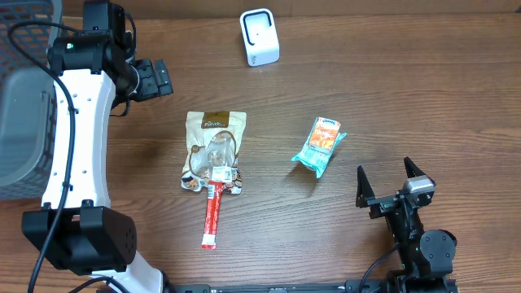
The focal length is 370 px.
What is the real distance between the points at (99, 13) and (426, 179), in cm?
62.7
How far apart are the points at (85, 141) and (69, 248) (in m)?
0.14
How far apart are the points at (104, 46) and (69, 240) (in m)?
0.25
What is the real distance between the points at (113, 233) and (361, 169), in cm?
47.9
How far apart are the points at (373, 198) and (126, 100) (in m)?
0.48
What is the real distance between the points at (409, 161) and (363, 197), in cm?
13.1
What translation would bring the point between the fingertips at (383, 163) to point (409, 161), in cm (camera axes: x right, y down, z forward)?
4.9, -0.4, -1.2
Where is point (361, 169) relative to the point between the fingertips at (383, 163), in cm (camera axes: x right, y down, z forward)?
-4.8, 1.2, -1.4
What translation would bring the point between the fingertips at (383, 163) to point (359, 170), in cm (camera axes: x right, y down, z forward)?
-5.0, 1.4, -0.9
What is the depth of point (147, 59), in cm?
66.8
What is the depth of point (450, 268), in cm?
57.7
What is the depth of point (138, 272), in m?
0.59
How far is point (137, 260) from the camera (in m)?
0.58
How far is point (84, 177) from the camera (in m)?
0.43
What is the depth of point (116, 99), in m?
0.66
